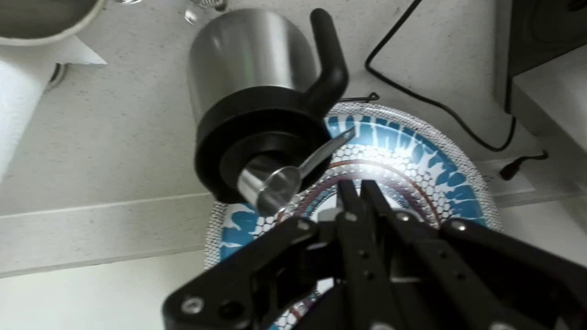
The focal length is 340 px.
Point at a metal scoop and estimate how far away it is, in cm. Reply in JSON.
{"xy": [269, 181], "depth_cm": 28.2}
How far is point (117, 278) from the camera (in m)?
0.612
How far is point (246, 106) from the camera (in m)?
0.278
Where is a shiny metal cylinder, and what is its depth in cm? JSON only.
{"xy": [251, 51], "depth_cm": 32.4}
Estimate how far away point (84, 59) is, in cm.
38.0
